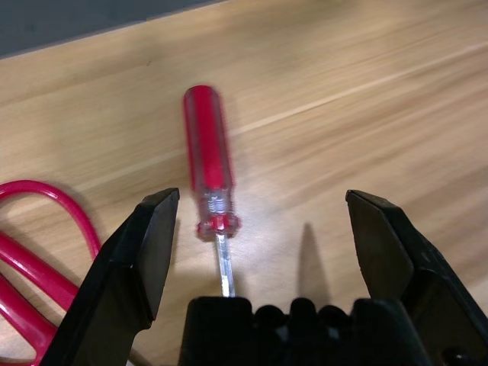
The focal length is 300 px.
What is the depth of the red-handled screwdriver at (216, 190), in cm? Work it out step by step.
Physical span ≈ 2.0 cm
Endpoints: (194, 193), (232, 188)
Apparent span = √((232 - 194)² + (193 - 188)²) = 38 px
Depth = focal length × physical span / apparent span = 300 × 2.0 / 38 = 15.8 cm
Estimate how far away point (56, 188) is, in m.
0.16
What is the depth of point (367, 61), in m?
0.20
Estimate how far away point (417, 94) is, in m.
0.20
